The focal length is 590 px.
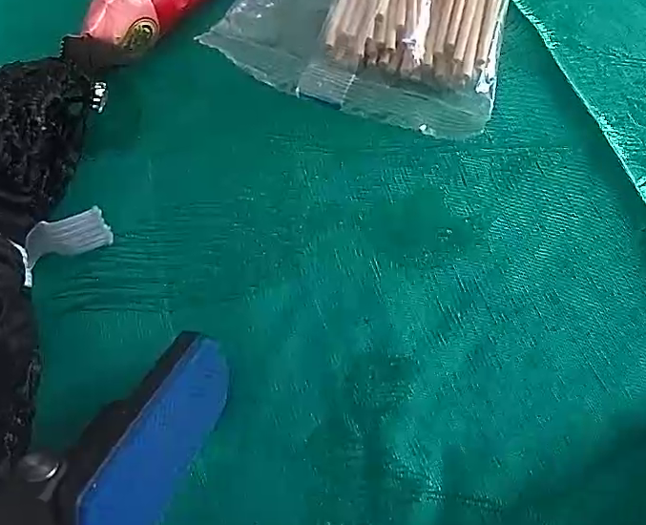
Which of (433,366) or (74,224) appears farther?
(74,224)

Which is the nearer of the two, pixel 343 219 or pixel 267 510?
pixel 267 510

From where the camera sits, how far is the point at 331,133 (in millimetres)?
148

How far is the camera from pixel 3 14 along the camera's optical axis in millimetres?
215

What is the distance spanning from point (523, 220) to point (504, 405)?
0.139ft

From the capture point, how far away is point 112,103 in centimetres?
17.1

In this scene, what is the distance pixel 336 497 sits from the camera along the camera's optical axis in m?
0.109

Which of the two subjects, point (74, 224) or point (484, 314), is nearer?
point (484, 314)

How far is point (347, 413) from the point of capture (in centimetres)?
11.6

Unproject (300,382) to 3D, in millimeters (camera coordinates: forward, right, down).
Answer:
(121, -5, 25)

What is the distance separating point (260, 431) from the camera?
0.387 ft

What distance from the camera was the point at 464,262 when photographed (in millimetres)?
124

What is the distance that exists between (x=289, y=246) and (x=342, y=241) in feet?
0.040

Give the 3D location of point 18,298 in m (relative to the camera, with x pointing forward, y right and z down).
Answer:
(0.117, -0.067, 0.010)

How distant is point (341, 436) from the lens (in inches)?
4.50

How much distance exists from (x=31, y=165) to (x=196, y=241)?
0.150 feet

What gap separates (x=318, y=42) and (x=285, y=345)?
75mm

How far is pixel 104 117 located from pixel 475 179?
0.112 m

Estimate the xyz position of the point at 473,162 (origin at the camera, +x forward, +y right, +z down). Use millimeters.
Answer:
(134, 36, -23)

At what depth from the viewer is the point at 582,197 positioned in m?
0.124

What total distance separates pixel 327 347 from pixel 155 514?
0.167ft
